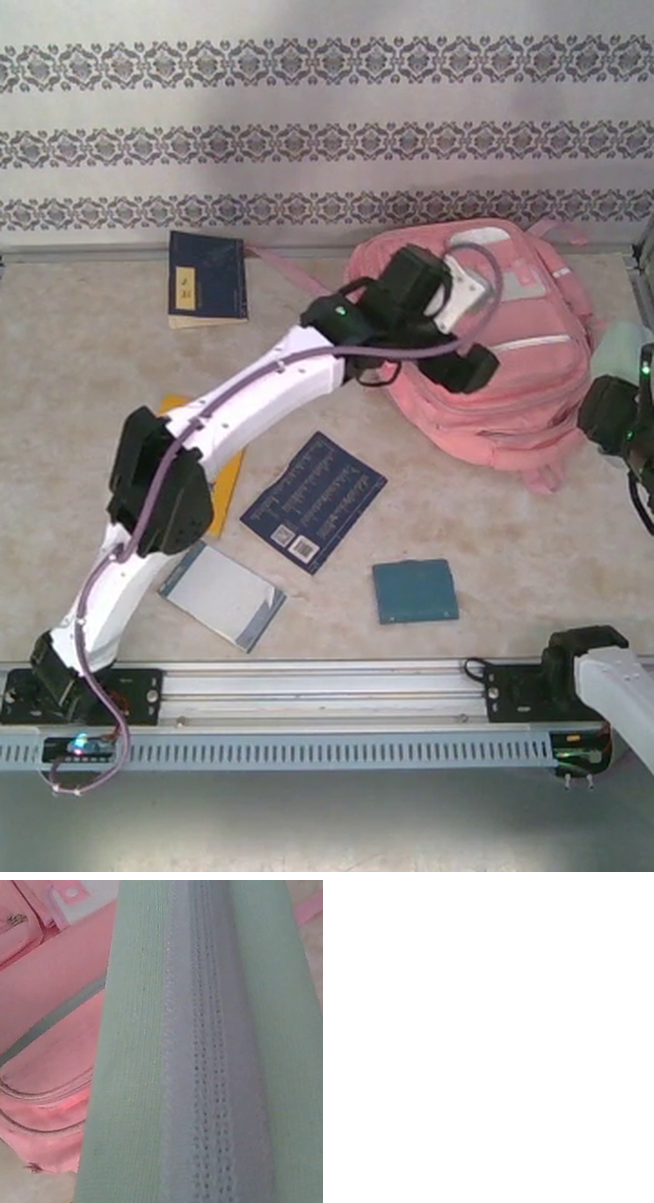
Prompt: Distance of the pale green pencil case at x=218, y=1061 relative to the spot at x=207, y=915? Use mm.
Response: 34 millimeters

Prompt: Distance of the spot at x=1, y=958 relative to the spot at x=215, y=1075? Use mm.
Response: 403 millimeters

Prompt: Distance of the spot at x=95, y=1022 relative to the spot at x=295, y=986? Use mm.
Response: 288 millimeters

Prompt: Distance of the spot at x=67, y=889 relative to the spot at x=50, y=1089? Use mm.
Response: 222 millimeters

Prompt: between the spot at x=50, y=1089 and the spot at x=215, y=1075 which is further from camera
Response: the spot at x=50, y=1089

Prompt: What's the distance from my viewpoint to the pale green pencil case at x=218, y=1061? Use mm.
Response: 68 millimeters

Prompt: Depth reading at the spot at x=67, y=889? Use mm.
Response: 462 millimeters

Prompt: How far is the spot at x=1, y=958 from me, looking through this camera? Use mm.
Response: 429 millimeters

